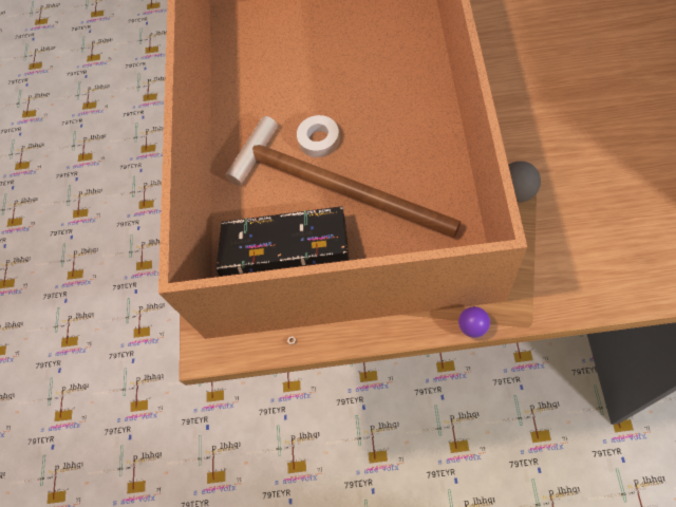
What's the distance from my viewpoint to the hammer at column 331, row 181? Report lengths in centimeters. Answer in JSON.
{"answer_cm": 90}

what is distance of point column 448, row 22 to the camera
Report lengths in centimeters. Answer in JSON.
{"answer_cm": 96}

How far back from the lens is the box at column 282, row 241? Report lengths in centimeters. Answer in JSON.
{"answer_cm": 84}

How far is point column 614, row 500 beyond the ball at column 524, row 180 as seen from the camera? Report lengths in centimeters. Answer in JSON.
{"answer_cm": 67}

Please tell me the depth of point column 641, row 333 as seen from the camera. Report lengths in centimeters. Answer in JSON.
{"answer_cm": 131}

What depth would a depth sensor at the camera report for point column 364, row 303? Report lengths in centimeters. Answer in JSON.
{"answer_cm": 79}

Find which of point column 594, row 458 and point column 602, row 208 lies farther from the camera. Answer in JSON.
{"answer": "point column 594, row 458"}

